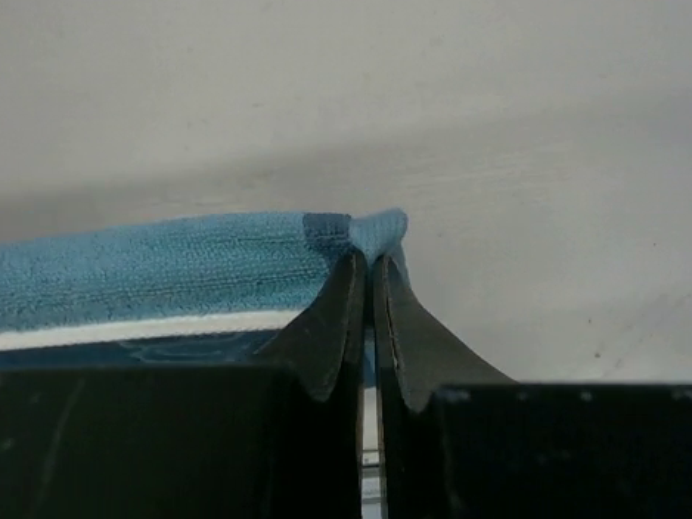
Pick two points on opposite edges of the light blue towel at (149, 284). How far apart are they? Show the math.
True size ~ 2.8 cm
Opposite edges: (144, 226), (152, 317)
Apparent size = sqrt((152 - 144)**2 + (317 - 226)**2) = 91 px
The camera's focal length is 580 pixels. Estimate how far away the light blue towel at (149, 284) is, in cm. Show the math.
Distance = focal length * true size / apparent size = 580 * 2.8 / 91 = 17.8 cm
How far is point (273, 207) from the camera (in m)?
0.467
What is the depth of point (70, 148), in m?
0.514
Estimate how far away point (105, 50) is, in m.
0.520
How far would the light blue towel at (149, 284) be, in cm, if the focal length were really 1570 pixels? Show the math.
Distance = focal length * true size / apparent size = 1570 * 2.8 / 91 = 48.3 cm
